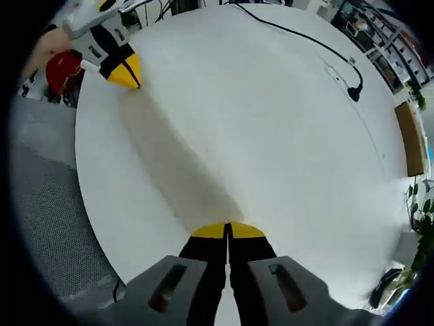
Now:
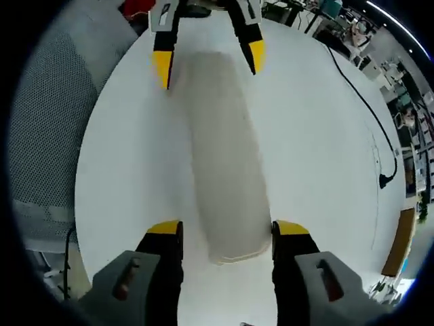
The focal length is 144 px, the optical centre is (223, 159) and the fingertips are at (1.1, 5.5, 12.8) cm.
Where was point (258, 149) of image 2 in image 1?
[194, 153]
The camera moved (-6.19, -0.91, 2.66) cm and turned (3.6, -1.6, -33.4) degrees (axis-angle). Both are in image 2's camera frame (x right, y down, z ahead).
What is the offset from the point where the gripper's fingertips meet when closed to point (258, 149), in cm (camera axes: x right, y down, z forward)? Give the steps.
Match in image 1: (194, 153)
Lens distortion: small
Without the rotation = (194, 153) rotated by (-3.6, 1.6, 33.4) degrees = (204, 148)
Disparity in x = 204 - 258 = -54 px
Pixels from centre = 204 - 223 = -19 px
Depth = (focal length × move right - pixels from centre × move ahead) / disparity = (144 × (-6.19) - (-19) × 2.66) / (-54) = (-891.36 - (-50.54)) / (-54) = -840.82 / (-54) = 15.6 cm
Right of the camera = (x - centre x) × depth / focal length = (258 - 223) × 15.6 / 144 = 3.8 cm
Down from the camera = (y - centre y) × depth / focal length = (149 - 159) × 15.6 / 144 = -1.1 cm
Offset = (right, down, depth) - fingertips = (3.8, -1.1, 15.6) - (1.1, 5.5, 12.8) = (2.7, -6.6, 2.8) cm
Is that point where the fingertips would close? no
